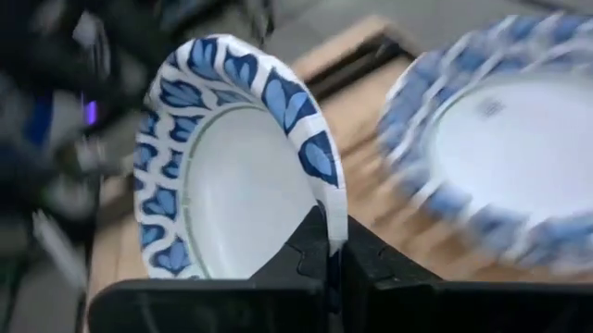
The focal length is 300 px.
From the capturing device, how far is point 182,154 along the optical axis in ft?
0.62

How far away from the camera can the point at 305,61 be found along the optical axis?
69.6 cm

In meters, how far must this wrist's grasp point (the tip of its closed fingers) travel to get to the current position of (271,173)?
0.05

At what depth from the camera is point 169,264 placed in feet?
0.58

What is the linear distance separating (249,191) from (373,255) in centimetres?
10.8

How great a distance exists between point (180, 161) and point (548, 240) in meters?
0.20

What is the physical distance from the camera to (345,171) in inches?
18.87

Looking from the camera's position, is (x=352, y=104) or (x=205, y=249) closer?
(x=205, y=249)

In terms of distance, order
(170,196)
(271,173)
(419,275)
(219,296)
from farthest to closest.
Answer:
(170,196) > (271,173) > (419,275) > (219,296)

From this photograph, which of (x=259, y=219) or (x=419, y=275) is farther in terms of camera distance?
(x=259, y=219)

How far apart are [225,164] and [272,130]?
1.82 inches

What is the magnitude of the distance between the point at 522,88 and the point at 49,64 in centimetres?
31.1

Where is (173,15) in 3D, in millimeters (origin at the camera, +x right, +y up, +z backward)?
(-344, 415, -803)

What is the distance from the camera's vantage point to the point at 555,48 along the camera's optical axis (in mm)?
216

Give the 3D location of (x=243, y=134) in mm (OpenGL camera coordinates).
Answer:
(-31, 19, -163)

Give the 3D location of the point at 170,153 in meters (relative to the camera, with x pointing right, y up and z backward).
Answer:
(-0.081, 0.010, -0.187)

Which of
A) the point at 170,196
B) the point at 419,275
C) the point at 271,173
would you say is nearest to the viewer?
the point at 419,275

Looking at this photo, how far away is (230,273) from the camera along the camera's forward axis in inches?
6.85

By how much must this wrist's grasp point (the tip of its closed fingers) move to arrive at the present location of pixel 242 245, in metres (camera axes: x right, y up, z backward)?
(-0.044, -0.025, -0.061)

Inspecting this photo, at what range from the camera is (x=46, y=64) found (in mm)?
170

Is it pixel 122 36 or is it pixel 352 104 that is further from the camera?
pixel 352 104

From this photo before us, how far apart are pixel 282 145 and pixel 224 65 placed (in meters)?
0.04

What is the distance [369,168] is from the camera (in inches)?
18.32

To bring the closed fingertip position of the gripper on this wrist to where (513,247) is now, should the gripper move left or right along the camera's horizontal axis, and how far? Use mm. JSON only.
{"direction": "right", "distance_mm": 97}

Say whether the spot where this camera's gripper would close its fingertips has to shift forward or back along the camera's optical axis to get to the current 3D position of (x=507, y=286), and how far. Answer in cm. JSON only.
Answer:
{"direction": "back", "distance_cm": 7.4}

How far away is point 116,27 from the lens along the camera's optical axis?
0.559 ft

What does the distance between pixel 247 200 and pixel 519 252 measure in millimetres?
142
